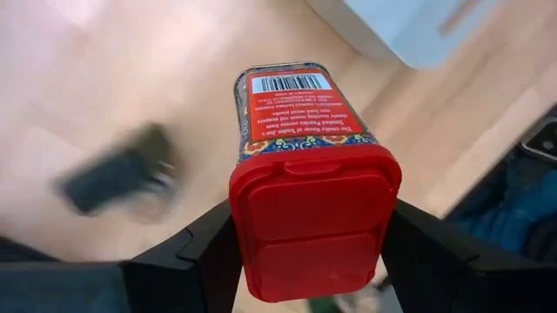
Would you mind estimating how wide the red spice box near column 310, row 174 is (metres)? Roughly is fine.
0.05 m.
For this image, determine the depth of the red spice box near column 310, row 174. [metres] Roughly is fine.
0.07 m.
